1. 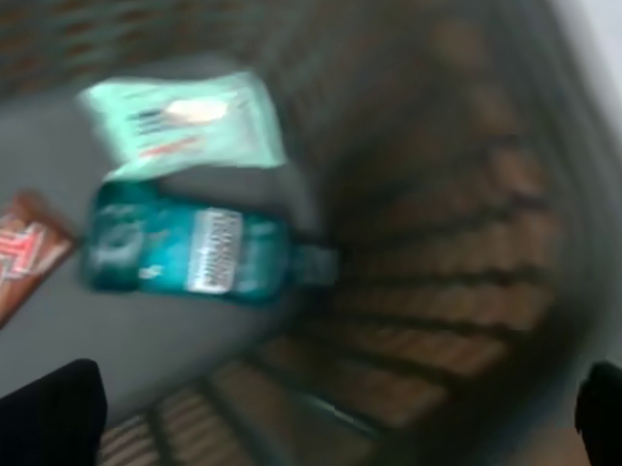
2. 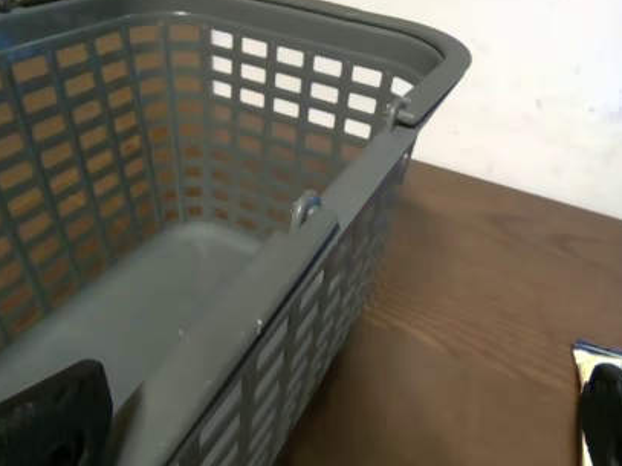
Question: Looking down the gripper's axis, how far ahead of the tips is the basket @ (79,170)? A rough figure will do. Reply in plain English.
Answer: Roughly 32 centimeters.

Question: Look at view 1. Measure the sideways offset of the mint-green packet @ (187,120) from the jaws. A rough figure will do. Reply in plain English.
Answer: Best guess: 11 centimeters to the left.

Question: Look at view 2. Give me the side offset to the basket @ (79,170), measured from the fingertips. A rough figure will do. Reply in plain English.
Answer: 22 centimeters to the left.

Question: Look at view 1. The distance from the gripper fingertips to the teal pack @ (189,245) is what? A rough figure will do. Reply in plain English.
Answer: 26 centimeters from the fingertips.

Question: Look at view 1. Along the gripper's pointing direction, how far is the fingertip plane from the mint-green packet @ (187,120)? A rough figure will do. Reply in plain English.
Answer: 29 centimeters ahead.

